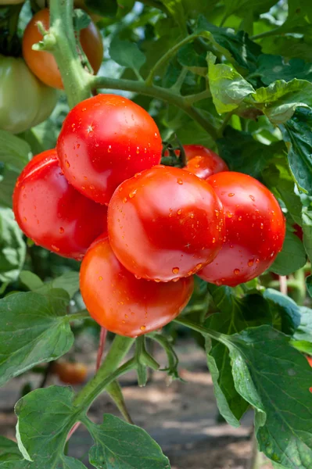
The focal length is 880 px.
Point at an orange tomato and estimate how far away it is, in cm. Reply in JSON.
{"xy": [48, 59], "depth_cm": 72.3}
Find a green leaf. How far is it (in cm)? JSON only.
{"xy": [219, 351], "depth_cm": 65.0}
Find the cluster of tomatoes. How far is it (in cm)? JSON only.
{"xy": [142, 216], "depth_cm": 54.1}
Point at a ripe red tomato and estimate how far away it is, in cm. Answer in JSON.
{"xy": [166, 223], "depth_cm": 54.0}
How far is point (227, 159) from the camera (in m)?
0.66
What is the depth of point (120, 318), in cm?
57.7
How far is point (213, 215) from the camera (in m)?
0.55
